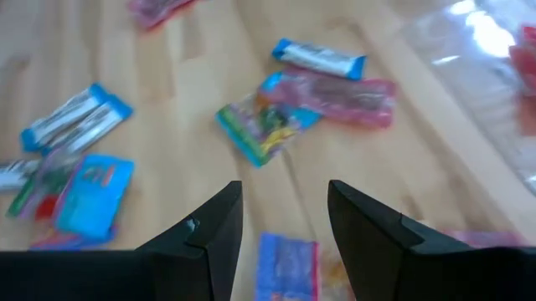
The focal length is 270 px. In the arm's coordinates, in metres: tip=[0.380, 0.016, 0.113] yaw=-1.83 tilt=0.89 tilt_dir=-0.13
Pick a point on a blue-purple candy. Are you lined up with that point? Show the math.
Blue-purple candy: at (285, 267)
Where the gripper would land if lowered straight down: (304, 246)
Gap right in the image ≈ -0.015 m
Gap up in the image ≈ -0.015 m
Image right, in the arm's axes = (cos(yaw), sin(yaw)) = (cos(-1.83), sin(-1.83)) = (-0.256, -0.967)
Image up, in the arm's axes = (-sin(yaw), cos(yaw)) = (0.967, -0.256)
Move = gap right × image right + gap up × image up = -0.015 × (-0.256, -0.967) + (-0.015) × (0.967, -0.256) = (-0.011, 0.018) m
New position = tip + move = (0.380, 0.016) + (-0.011, 0.018) = (0.369, 0.034) m
Length of the move = √((-0.011)² + 0.018²) = 0.021 m
Lined up (within 0.02 m)? 0.021 ≥ 0.02, so no
